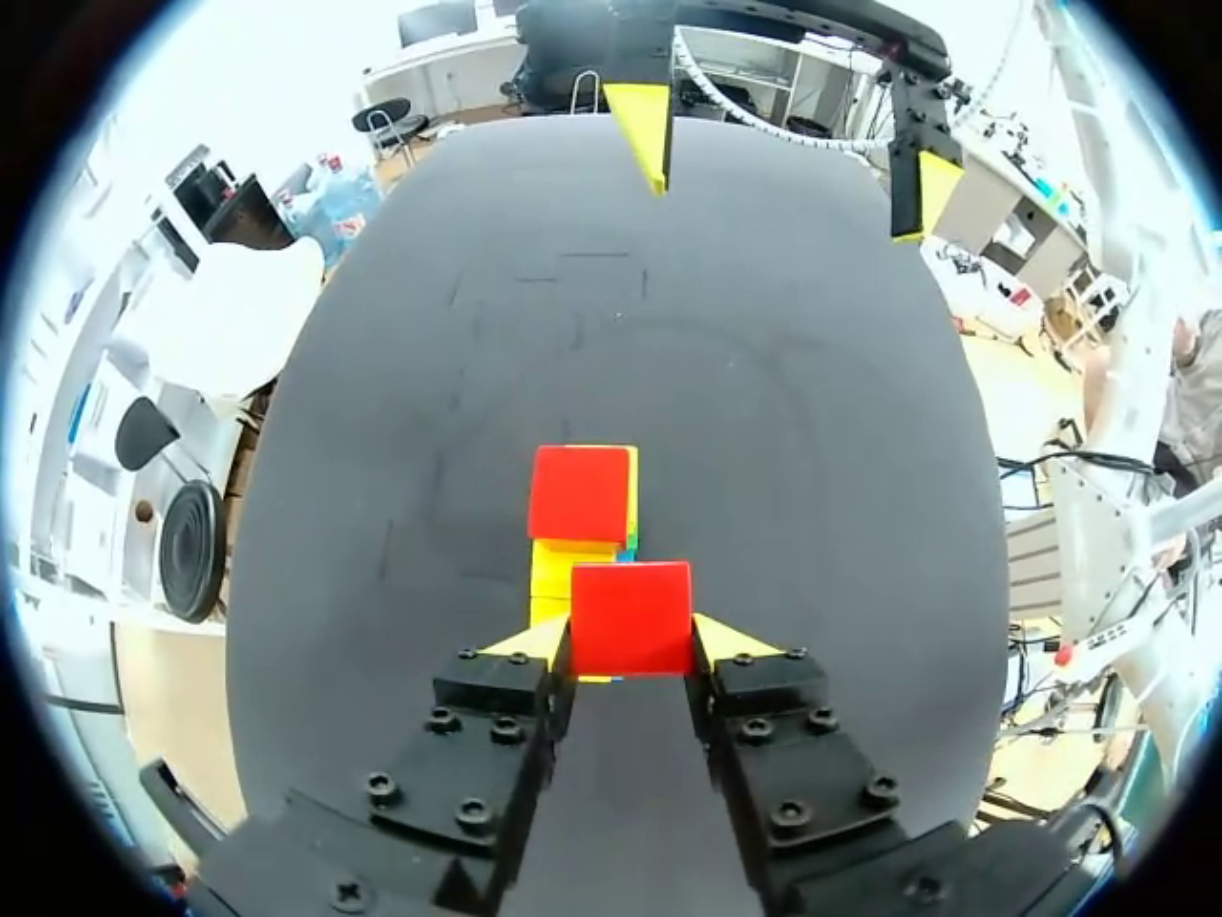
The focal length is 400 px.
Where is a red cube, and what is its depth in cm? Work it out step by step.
Position in the image: (631, 619)
Opposite edges: (571, 618), (692, 618)
Size in pixels = 692 - 571 = 121 px
Physical size ≈ 3.1 cm
Depth = focal length * physical size / size in pixels = 400 * 3.1 / 121 = 10.2 cm
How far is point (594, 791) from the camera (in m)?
0.185
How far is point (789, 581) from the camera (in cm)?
23.1
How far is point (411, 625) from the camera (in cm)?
21.5
